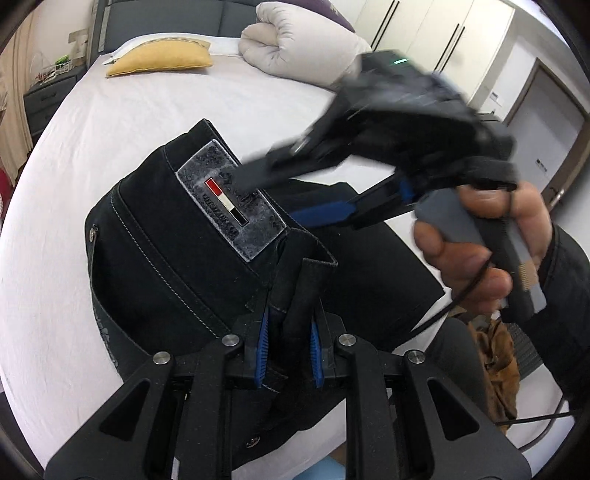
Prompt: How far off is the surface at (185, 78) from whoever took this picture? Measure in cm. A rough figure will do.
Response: Close to 59 cm.

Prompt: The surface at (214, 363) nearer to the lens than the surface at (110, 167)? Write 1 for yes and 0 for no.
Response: 1

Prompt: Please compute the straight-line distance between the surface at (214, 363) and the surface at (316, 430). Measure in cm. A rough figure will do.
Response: Roughly 17 cm in a straight line.

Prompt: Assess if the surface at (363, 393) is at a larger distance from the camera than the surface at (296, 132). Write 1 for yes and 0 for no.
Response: 0

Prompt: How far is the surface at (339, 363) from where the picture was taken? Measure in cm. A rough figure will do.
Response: The depth is 7 cm.

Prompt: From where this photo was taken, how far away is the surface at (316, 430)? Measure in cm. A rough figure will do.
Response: Close to 16 cm.

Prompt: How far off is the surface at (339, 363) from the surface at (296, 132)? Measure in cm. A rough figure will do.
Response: Just about 50 cm.

